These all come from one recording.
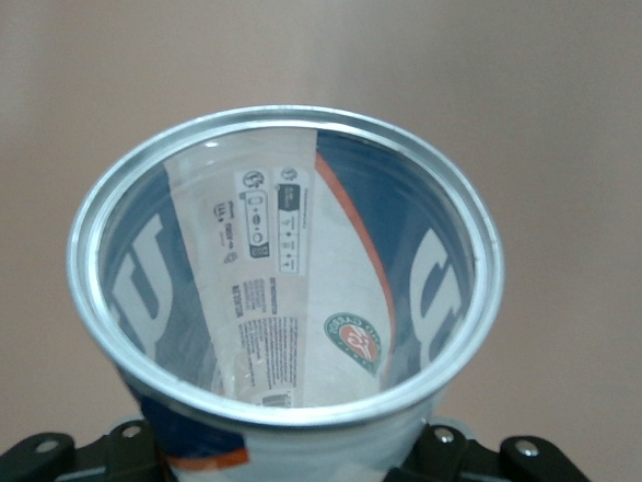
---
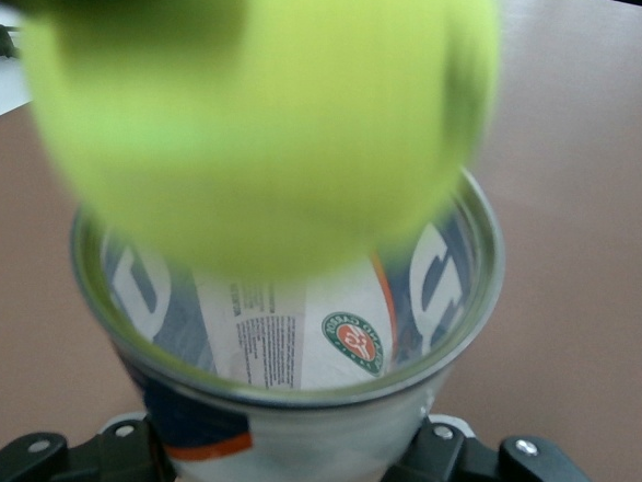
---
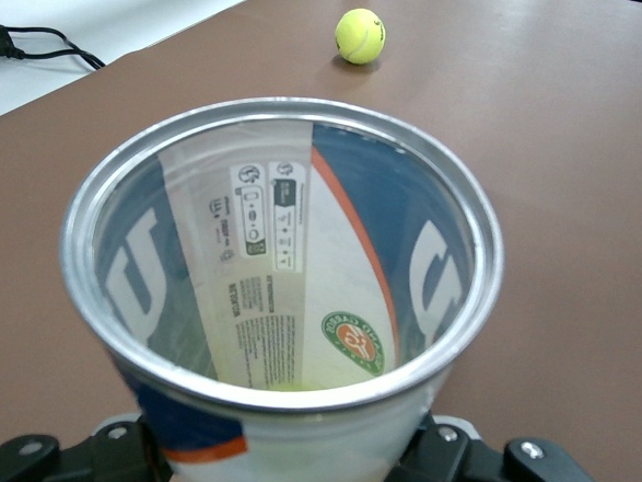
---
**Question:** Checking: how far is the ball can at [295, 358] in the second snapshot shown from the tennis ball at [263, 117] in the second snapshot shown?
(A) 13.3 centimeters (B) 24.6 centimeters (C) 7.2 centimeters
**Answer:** A

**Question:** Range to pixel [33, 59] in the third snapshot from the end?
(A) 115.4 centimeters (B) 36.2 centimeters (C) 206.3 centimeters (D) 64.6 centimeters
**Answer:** B

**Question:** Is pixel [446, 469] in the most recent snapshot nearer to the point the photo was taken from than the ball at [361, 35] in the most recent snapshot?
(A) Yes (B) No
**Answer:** A

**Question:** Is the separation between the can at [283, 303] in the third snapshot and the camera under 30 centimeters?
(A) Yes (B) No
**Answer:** A

